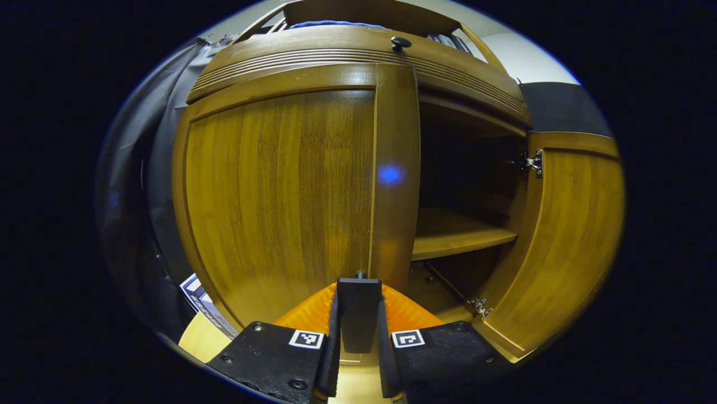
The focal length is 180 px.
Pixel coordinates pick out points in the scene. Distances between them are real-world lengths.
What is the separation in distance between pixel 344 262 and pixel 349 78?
0.602 ft

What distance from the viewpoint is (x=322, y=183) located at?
0.455 ft

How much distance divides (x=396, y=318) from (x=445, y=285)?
0.494 meters

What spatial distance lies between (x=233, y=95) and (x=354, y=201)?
179 millimetres

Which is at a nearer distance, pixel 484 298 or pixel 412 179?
pixel 412 179

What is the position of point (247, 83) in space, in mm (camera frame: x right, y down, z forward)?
(-109, -134, 113)

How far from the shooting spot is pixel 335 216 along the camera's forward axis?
0.475ft

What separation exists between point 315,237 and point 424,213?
33.0 centimetres

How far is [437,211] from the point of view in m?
0.424

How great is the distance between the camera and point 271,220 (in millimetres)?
144

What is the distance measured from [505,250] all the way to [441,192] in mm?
288

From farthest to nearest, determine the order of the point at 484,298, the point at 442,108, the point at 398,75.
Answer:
1. the point at 484,298
2. the point at 442,108
3. the point at 398,75

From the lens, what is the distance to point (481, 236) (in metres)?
0.234

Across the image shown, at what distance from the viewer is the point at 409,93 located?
0.401ft

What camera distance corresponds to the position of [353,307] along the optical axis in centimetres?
10.6

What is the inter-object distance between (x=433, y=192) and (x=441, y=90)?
1.310ft

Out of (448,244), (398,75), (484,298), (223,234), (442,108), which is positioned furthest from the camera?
(484,298)

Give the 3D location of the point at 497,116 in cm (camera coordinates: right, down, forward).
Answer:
(20.2, -14.4, 17.1)

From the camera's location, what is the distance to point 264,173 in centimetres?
13.5

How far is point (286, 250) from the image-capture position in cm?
15.0

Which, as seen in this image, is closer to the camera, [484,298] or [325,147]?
[325,147]

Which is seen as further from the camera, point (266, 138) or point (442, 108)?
point (442, 108)

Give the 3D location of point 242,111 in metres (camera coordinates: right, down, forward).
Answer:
(-0.110, -0.099, 0.124)
